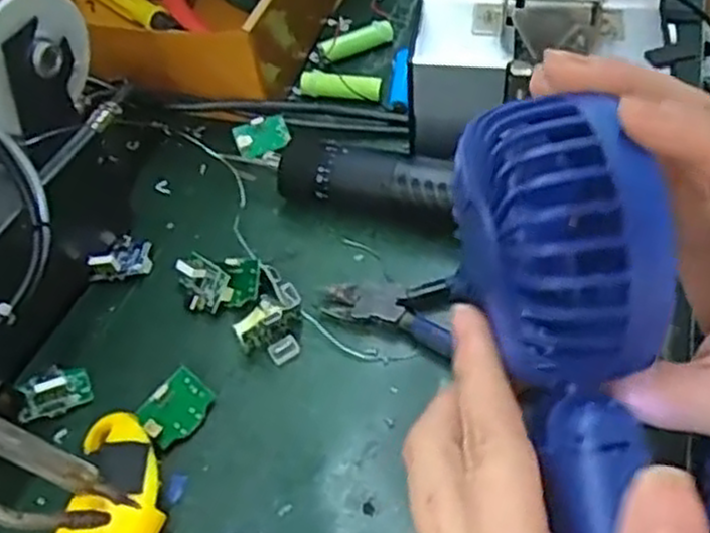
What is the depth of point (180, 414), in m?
0.331
